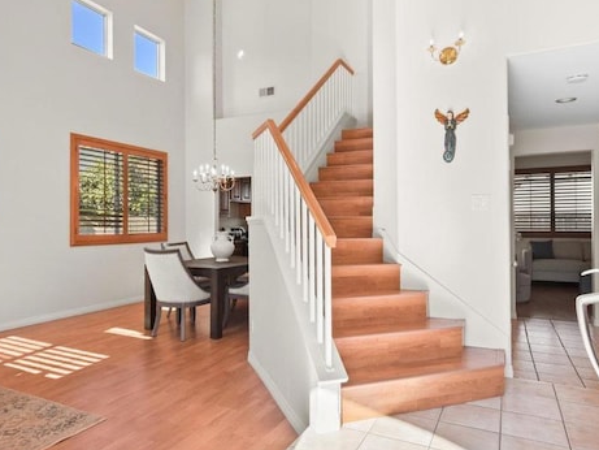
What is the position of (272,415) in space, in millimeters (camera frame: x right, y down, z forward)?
(-181, 1247, 2716)

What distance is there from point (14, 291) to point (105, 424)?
3365mm

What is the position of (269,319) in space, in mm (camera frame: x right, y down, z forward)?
(-235, 734, 3221)

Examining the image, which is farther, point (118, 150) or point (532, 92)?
point (118, 150)

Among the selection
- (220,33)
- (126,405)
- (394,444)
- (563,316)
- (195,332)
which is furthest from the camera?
(220,33)

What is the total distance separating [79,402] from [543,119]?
568 centimetres

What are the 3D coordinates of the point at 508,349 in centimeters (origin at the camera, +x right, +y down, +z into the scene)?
(166, 98, 331)

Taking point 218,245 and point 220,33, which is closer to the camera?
point 218,245

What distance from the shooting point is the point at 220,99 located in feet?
26.1

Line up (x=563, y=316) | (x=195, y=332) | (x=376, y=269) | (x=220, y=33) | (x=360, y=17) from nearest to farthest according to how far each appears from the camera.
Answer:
(x=376, y=269) < (x=195, y=332) < (x=563, y=316) < (x=360, y=17) < (x=220, y=33)

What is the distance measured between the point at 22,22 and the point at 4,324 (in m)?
3.73

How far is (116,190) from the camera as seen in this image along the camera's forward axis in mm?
6455

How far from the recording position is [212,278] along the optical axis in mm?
4393

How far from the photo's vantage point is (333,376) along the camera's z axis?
2.38 meters

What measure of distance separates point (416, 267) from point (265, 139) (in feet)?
5.65

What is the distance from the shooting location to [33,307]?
523 cm

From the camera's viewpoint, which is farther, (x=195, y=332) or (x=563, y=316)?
(x=563, y=316)

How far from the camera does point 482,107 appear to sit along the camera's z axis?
133 inches

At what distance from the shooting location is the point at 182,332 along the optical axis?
14.4 ft

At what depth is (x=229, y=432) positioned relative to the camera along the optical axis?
2498mm

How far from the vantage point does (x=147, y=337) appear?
15.0ft

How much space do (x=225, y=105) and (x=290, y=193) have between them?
18.5ft

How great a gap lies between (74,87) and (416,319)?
549 centimetres
